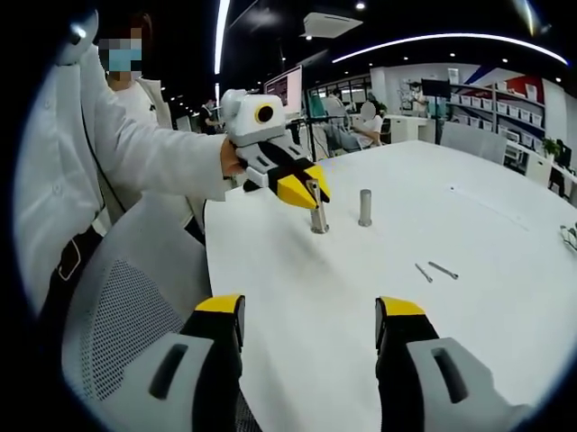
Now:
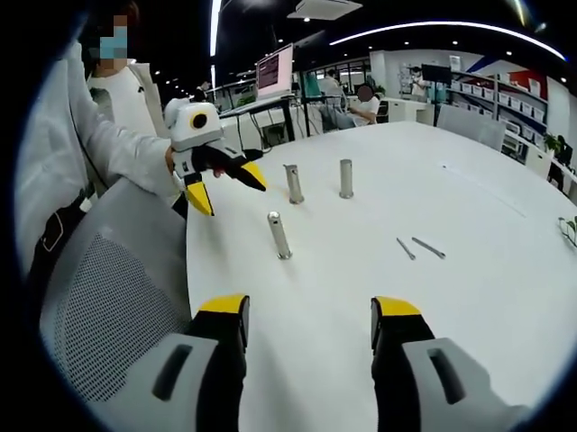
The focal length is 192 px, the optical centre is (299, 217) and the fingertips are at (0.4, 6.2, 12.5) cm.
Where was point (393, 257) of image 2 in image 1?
[411, 280]
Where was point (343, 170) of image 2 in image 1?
[362, 200]
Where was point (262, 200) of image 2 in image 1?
[284, 227]
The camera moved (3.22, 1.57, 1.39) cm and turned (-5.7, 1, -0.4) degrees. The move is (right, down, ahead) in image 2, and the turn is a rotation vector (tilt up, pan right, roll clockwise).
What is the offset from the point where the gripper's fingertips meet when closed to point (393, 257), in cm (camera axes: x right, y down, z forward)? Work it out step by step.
In image 1: (411, 280)
Lens distortion: too large to triangulate
Estimated depth ≈ 20.2 cm
Right of the camera ≈ 11.0 cm
Down from the camera ≈ 4.7 cm
From the fingertips = (right, down, depth) - fingertips = (11.0, 4.7, 20.2) - (0.4, 6.2, 12.5) = (10.6, -1.5, 7.7) cm
Between the fingers? no
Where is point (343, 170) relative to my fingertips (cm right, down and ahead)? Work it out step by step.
In image 1: (362, 200)
Lens distortion: too large to triangulate
Estimated depth ≈ 29.0 cm
Right of the camera ≈ 6.8 cm
Down from the camera ≈ -7.4 cm
From the fingertips = (right, down, depth) - fingertips = (6.8, -7.4, 29.0) - (0.4, 6.2, 12.5) = (6.4, -13.6, 16.5) cm
Between the fingers? no
